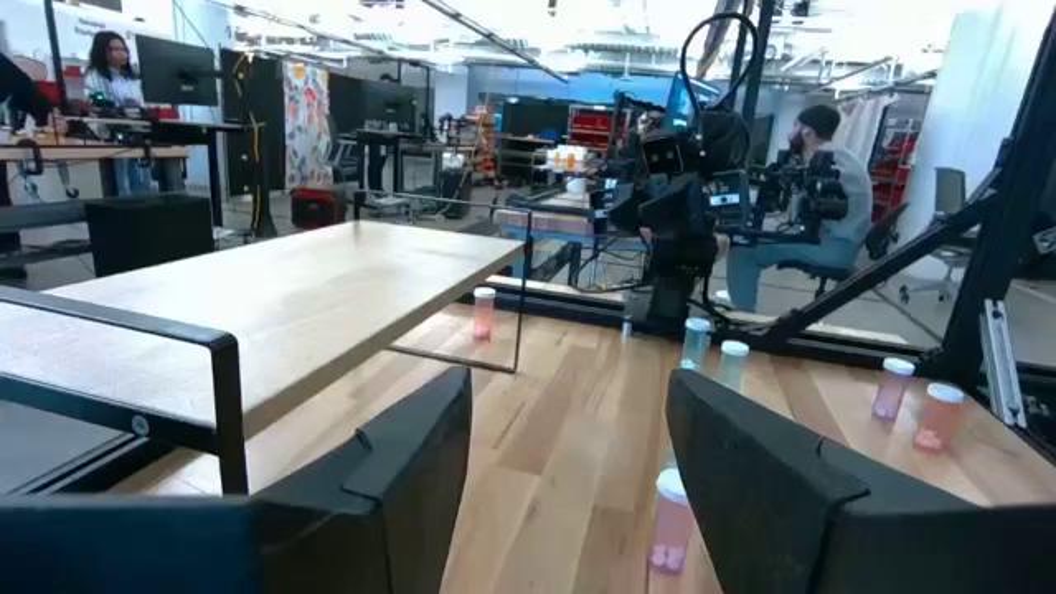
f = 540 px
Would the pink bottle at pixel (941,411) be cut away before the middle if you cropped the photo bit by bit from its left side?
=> No
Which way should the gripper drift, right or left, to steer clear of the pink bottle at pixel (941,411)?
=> Left
